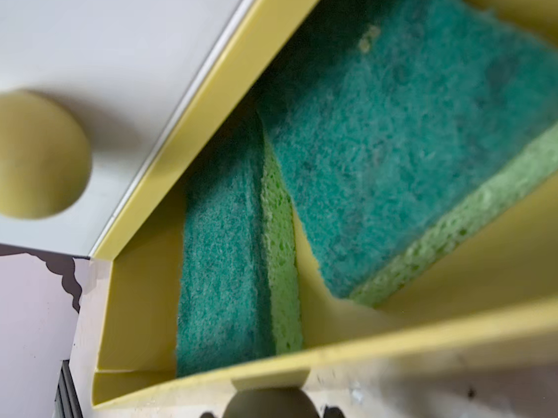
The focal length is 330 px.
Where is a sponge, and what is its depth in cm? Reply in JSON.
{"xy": [424, 111], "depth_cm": 7.6}
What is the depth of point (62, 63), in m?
0.077
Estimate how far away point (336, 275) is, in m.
0.097
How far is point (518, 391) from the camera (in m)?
0.083
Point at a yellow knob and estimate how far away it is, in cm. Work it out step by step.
Pixel: (21, 152)
Endpoints: (2, 213), (41, 96)
Size in pixels = √((41 - 2)² + (213 - 96)²) = 123 px
Actual size ≈ 2.7 cm
Depth = focal length · actual size / size in pixels = 330 · 2.7 / 123 = 7.2 cm
